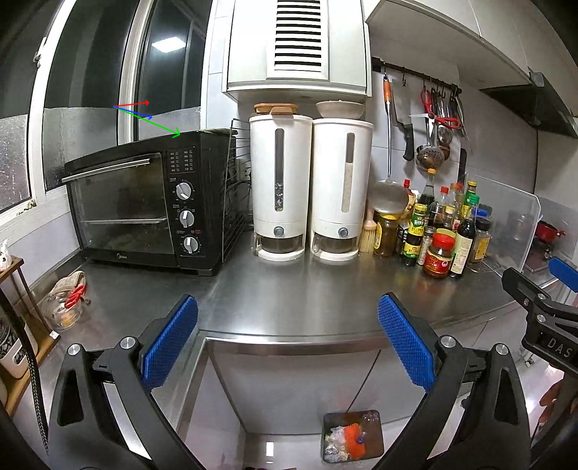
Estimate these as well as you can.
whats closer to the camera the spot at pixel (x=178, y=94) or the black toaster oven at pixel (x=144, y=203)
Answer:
The black toaster oven at pixel (x=144, y=203) is the nearer one.
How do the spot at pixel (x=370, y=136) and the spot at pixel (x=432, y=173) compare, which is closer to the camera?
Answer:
That's the spot at pixel (x=370, y=136).
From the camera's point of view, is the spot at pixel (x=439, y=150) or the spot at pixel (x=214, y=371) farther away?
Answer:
The spot at pixel (x=439, y=150) is the more distant one.
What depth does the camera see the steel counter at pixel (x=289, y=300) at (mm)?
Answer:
467 millimetres or so.
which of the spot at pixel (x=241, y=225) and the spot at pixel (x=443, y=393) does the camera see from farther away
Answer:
The spot at pixel (x=241, y=225) is more distant.
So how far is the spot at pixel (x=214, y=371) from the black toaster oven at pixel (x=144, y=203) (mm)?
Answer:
431 millimetres
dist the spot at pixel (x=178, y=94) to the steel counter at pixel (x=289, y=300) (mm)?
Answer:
912 millimetres
